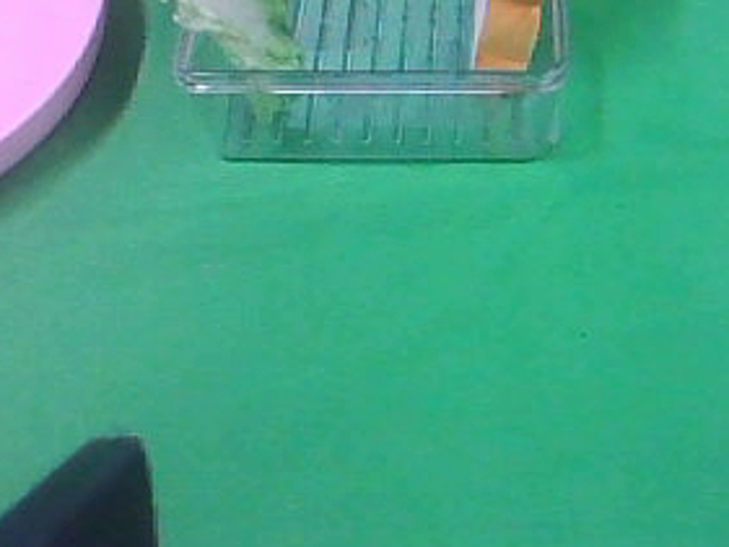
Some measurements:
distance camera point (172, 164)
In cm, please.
Roughly 46.9 cm.
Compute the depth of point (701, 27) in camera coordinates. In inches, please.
Close to 19.3 in.
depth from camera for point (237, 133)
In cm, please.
Point (237, 133) sits about 46.3 cm away.
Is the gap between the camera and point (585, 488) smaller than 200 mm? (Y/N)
N.
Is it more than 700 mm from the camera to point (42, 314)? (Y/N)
N.
